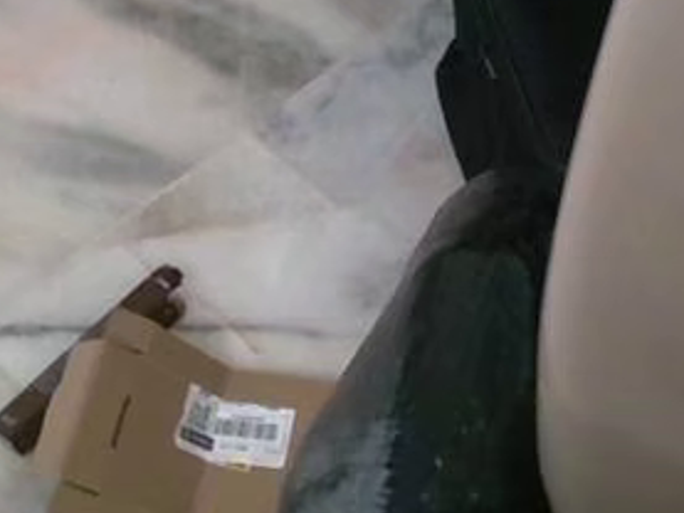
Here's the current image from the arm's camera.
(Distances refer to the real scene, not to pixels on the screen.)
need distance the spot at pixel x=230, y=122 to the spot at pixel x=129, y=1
It's about 196 mm.
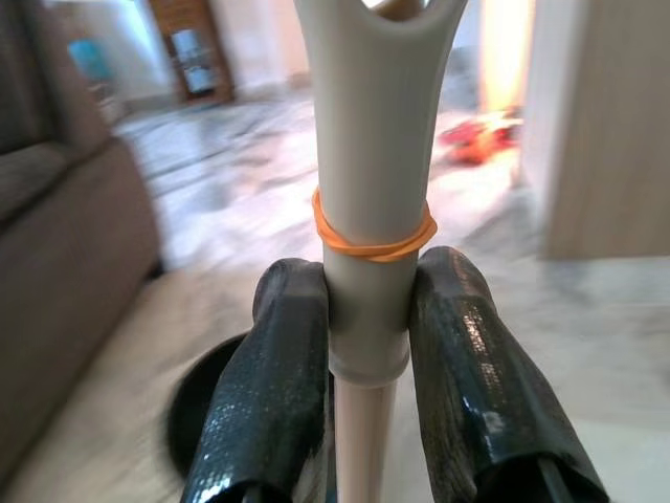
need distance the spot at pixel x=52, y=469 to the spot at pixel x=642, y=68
It's about 1474 mm.
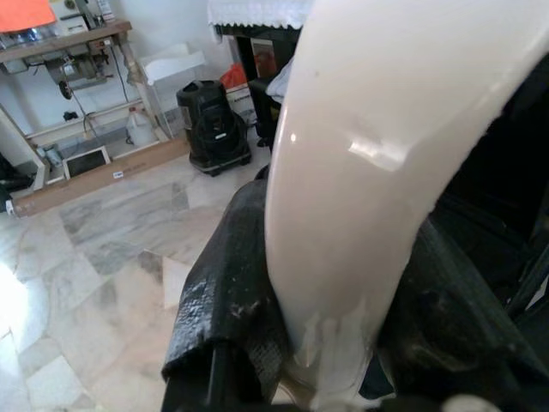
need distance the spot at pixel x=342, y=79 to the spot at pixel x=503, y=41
It's about 30 mm.
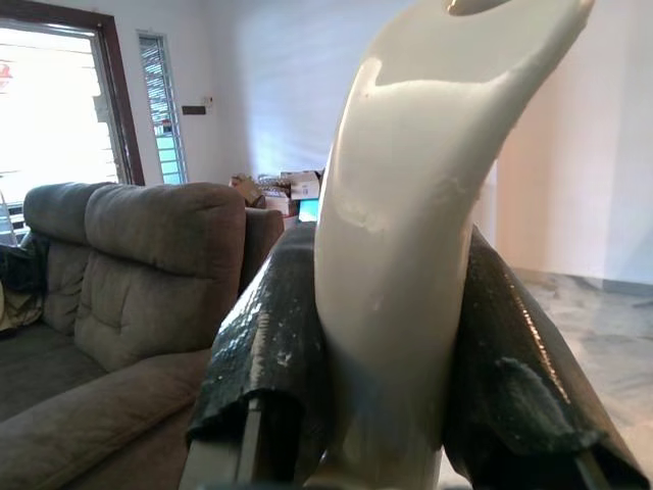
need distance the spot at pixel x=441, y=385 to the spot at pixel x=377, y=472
It's about 20 mm.
